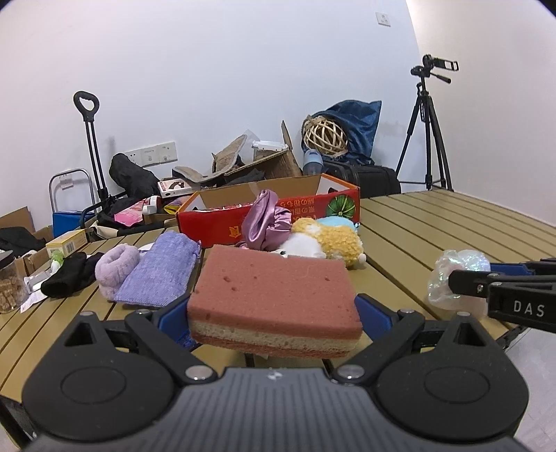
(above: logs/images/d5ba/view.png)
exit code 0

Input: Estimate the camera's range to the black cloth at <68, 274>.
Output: 31.5cm
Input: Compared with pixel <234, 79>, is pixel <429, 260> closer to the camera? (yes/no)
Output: yes
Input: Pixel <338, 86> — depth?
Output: 111.5cm
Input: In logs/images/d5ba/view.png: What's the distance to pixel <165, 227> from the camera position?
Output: 62.0cm
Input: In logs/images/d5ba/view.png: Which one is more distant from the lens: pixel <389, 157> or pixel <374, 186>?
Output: pixel <389, 157>
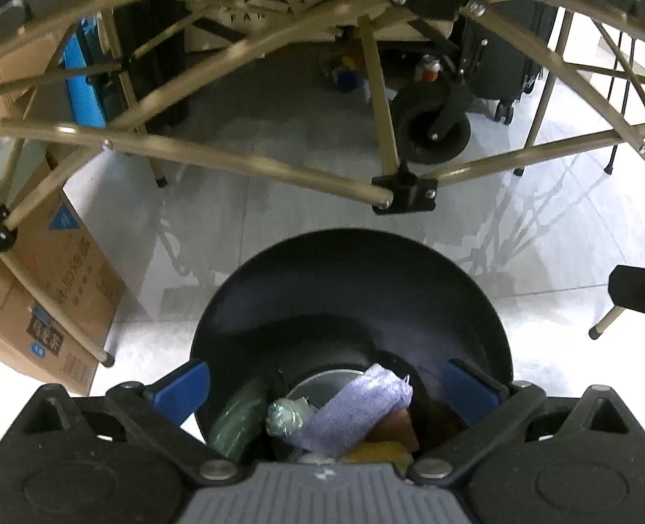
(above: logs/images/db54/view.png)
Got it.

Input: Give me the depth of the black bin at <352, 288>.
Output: 32.4cm
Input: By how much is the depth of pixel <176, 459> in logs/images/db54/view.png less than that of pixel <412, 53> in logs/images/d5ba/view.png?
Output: 103.8cm
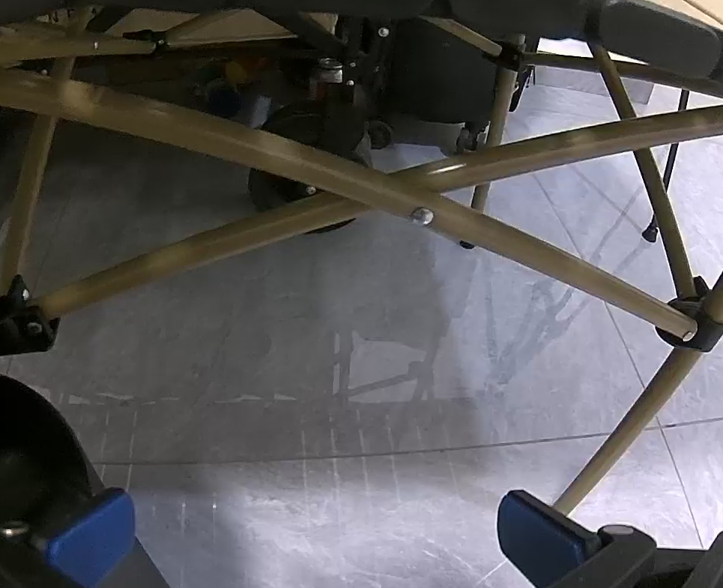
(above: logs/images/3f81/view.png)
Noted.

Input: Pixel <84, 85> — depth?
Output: 16.3cm
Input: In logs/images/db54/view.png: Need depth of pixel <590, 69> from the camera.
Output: 43.6cm
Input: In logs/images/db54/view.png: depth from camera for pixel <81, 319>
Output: 46.1cm
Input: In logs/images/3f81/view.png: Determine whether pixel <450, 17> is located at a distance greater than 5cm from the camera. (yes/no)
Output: yes
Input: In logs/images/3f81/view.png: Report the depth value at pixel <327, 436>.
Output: 56.7cm
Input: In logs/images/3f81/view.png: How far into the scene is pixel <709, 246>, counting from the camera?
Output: 90.3cm
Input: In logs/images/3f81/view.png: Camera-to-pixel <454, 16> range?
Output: 8.6cm
